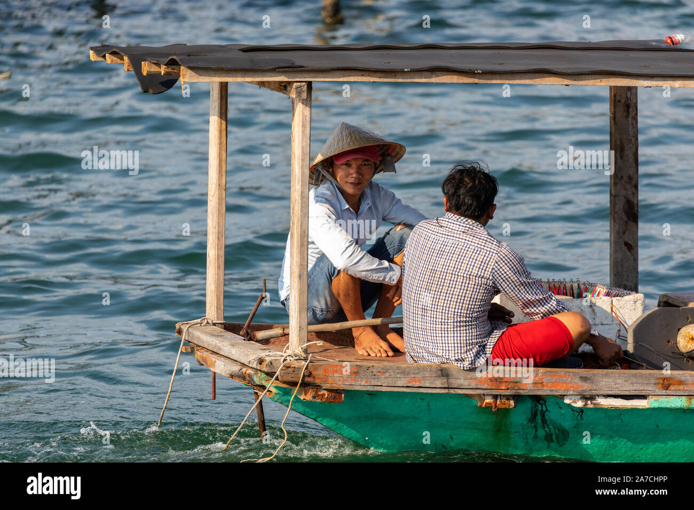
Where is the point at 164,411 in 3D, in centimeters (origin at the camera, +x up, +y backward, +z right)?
(-107, -1136, -125)

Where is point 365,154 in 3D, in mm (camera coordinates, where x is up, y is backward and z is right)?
(605, -9961, 114)

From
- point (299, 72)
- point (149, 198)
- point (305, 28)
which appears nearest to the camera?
point (299, 72)

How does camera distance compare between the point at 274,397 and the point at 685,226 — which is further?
the point at 685,226

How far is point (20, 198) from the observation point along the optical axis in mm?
25641

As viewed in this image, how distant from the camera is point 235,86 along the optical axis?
35000 millimetres

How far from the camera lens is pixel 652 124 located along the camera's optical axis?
29.8 meters

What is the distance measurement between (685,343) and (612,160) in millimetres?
3139

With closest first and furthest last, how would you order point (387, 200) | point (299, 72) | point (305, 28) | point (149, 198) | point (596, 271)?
point (299, 72) → point (387, 200) → point (596, 271) → point (149, 198) → point (305, 28)

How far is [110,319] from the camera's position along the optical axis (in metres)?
17.9

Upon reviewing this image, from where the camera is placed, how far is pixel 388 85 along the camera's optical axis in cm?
3369

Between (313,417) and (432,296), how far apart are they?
1.29 meters

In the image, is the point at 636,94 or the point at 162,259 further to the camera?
the point at 162,259

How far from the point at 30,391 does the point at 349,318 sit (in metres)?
4.81

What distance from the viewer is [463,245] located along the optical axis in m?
8.15

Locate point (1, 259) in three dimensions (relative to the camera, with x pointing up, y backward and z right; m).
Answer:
(-0.06, -21.67, -4.51)

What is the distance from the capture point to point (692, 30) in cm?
3581

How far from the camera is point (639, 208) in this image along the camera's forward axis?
83.7 ft

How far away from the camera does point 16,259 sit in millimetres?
21656

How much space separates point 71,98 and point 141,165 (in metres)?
5.73

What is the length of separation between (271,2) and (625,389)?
32.4 meters

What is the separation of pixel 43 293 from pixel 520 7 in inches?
862

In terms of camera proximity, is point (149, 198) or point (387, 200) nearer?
point (387, 200)
